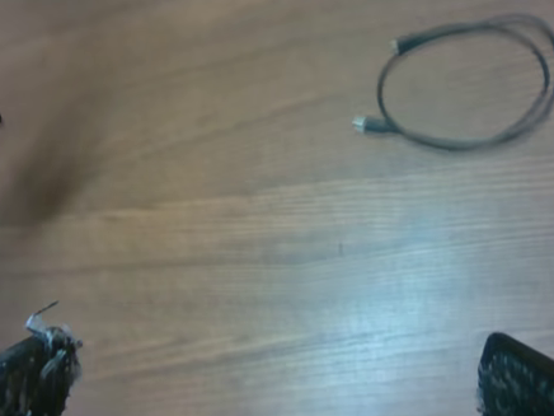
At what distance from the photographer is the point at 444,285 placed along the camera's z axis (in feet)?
1.270

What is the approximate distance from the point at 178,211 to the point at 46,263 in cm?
20.4

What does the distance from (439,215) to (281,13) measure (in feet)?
1.187

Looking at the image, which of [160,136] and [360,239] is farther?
[160,136]

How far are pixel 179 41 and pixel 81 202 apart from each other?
280 millimetres

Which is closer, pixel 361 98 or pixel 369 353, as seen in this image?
pixel 369 353

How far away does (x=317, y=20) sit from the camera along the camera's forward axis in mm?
550

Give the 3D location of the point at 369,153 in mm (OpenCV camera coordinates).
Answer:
(103, -61, 459)

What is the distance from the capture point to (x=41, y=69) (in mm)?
716

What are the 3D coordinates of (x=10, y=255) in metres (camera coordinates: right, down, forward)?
(-0.376, 0.066, 0.584)

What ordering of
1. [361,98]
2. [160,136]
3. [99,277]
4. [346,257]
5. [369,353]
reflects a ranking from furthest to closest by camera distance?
[160,136]
[99,277]
[361,98]
[346,257]
[369,353]

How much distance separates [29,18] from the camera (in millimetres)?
736

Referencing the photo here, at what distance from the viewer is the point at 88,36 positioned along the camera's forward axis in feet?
2.313

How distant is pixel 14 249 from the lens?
584 millimetres

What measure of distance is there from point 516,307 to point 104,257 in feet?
1.520

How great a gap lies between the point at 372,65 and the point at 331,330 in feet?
1.028

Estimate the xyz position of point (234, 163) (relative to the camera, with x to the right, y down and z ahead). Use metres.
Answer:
(-0.052, -0.055, 0.513)

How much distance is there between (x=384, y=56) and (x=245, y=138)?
0.196 meters

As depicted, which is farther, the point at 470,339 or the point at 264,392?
the point at 264,392

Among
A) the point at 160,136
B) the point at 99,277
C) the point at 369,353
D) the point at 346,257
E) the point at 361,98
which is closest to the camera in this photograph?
the point at 369,353

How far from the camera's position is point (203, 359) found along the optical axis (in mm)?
440

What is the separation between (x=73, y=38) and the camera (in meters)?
0.717

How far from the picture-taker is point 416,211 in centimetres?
42.0
